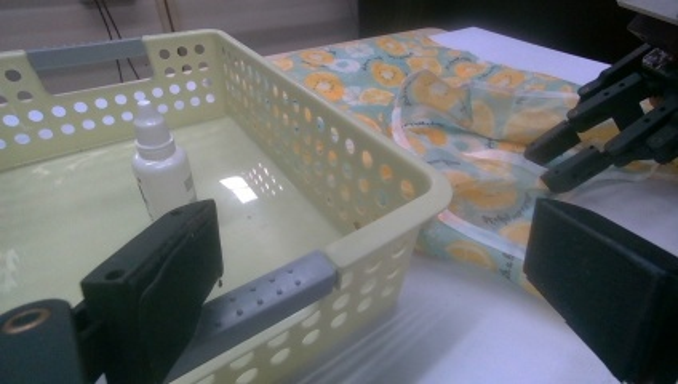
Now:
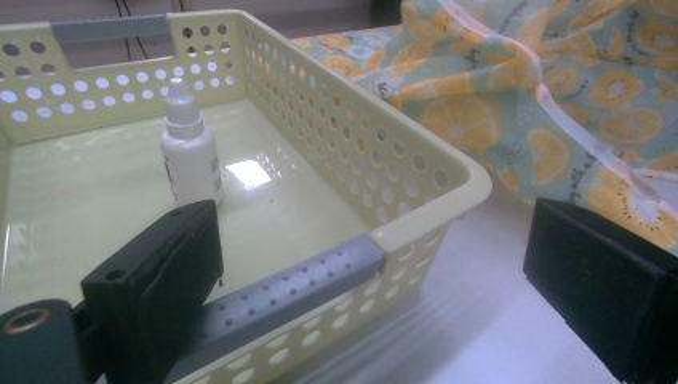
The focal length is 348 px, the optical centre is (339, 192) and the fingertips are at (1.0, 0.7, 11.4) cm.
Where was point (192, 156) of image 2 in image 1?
[164, 176]
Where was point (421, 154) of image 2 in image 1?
[387, 164]
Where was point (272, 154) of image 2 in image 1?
[253, 170]
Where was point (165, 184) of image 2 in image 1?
[141, 205]
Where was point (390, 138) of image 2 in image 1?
[359, 150]
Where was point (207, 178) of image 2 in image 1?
[181, 197]
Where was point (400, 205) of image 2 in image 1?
[371, 217]
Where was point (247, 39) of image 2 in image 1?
[224, 57]
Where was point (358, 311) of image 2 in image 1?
[330, 325]
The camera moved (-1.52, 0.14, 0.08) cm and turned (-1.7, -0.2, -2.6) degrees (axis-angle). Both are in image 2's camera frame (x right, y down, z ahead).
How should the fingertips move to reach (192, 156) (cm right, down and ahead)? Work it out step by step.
Match in image 1: (164, 176)
Lens distortion: small
Corrected for the turn = (164, 176) rotated by (1.7, 0.2, 2.6) degrees = (166, 158)
Shift in x = 166 - 192 = -26 px
Pixels from centre = 166 - 339 = -173 px
Depth = (focal length * move right - pixels from centre * move ahead) / shift = (348 * (-1.52) - (-173) * 0.08) / (-26) = (-528.96 - (-13.84)) / (-26) = -515.12 / (-26) = 19.8 cm
Right of the camera = (x - centre x) * depth / focal length = (192 - 339) * 19.8 / 348 = -8.4 cm
Down from the camera = (y - centre y) * depth / focal length = (156 - 192) * 19.8 / 348 = -2.0 cm
From the fingertips = (right, down, depth) - fingertips = (-8.4, -2.0, 19.8) - (1.0, 0.7, 11.4) = (-9.4, -2.7, 8.4) cm
Is that point where the fingertips would close? no
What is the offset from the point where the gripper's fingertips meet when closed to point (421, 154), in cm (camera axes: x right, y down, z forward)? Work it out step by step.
Match in image 1: (387, 164)
Lens distortion: small
Corrected for the turn = (387, 164) rotated by (1.7, 0.2, 2.6) degrees = (390, 156)
Shift in x = 390 - 421 = -31 px
Pixels from centre = 390 - 339 = 51 px
Depth = (focal length * move right - pixels from centre * move ahead) / shift = (348 * (-1.52) - 51 * 0.08) / (-31) = (-528.96 - 4.08) / (-31) = -533.04 / (-31) = 17.2 cm
Right of the camera = (x - centre x) * depth / focal length = (421 - 339) * 17.2 / 348 = 4.1 cm
Down from the camera = (y - centre y) * depth / focal length = (154 - 192) * 17.2 / 348 = -1.9 cm
From the fingertips = (right, down, depth) - fingertips = (4.1, -1.9, 17.2) - (1.0, 0.7, 11.4) = (3.1, -2.6, 5.8) cm
Is that point where the fingertips would close? no
